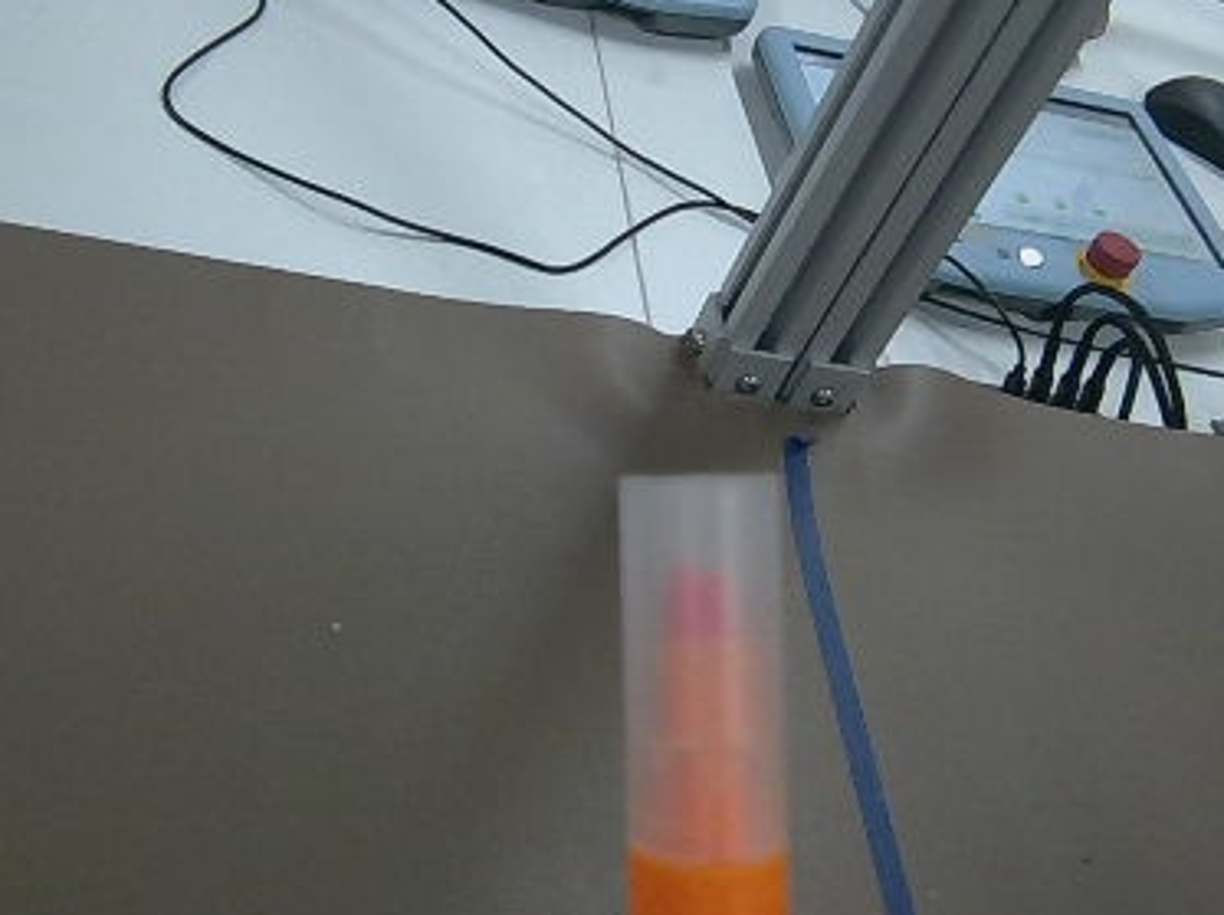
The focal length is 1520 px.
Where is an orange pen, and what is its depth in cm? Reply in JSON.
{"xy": [694, 532], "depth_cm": 14.2}
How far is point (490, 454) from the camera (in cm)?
52.7
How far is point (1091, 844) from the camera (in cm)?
49.6
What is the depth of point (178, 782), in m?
0.407
